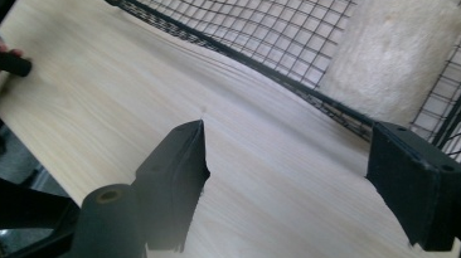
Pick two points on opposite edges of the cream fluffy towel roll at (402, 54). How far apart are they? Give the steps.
True size ≈ 5.8 cm
Endpoints: (348, 28), (440, 72)
Size in the image = sqrt((440 - 348)^2 + (72 - 28)^2) = 102 px
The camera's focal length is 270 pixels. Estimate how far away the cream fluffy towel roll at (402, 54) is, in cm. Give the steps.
Depth = focal length * true size / size in the image = 270 * 5.8 / 102 = 15.4 cm
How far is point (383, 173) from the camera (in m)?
0.092
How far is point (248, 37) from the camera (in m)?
0.257
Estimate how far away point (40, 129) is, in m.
0.325
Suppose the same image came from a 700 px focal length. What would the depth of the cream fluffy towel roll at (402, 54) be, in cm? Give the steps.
Depth = focal length * true size / size in the image = 700 * 5.8 / 102 = 39.8 cm
